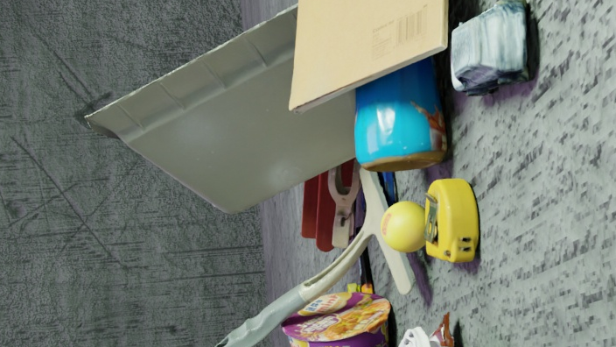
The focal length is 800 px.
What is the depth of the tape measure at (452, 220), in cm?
54.2
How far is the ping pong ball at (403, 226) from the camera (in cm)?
62.8
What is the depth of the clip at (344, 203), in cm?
87.9
